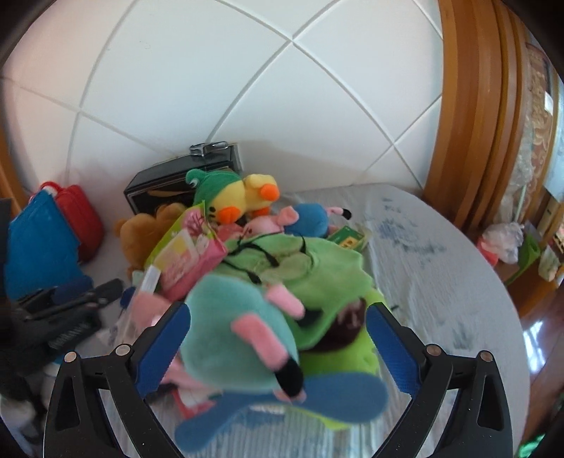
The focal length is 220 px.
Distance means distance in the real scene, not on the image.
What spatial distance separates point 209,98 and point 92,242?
541 mm

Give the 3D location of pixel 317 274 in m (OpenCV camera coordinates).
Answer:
(0.045, 0.040, 0.247)

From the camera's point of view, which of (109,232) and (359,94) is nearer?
(359,94)

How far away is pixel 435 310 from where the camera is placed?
310 mm

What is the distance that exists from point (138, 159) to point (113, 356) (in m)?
0.588

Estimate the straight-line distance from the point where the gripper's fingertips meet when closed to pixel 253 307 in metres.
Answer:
0.027

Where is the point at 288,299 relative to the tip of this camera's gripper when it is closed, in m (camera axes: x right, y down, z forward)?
(0.007, 0.010, 0.036)

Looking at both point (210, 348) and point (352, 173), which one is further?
point (352, 173)

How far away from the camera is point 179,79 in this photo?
0.365m

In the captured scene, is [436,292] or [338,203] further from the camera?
[338,203]

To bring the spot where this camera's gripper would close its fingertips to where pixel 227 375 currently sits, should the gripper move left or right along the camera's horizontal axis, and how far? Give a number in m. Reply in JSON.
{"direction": "left", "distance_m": 0.036}

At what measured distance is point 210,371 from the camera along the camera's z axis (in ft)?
0.414

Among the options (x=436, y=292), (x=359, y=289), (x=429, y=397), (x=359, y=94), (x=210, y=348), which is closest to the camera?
(x=429, y=397)

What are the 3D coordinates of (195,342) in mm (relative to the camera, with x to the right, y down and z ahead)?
(-58, 72, 133)

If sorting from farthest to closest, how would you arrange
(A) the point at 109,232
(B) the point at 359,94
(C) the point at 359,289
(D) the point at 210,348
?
(A) the point at 109,232, (B) the point at 359,94, (C) the point at 359,289, (D) the point at 210,348

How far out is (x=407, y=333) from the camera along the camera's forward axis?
75 millimetres

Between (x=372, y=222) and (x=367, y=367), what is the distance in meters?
0.373

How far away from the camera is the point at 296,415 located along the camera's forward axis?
230 millimetres

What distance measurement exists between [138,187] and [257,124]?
321mm

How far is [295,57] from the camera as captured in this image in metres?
0.371

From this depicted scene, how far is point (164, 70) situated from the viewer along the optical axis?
1.110 feet

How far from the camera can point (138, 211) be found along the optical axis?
439 mm

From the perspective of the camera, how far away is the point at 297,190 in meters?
0.625

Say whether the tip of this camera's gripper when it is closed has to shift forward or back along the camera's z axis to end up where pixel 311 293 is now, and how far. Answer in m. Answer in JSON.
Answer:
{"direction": "forward", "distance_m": 0.085}

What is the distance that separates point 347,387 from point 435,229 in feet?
1.603

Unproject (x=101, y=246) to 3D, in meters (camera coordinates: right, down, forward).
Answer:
(-0.581, 0.022, 0.542)
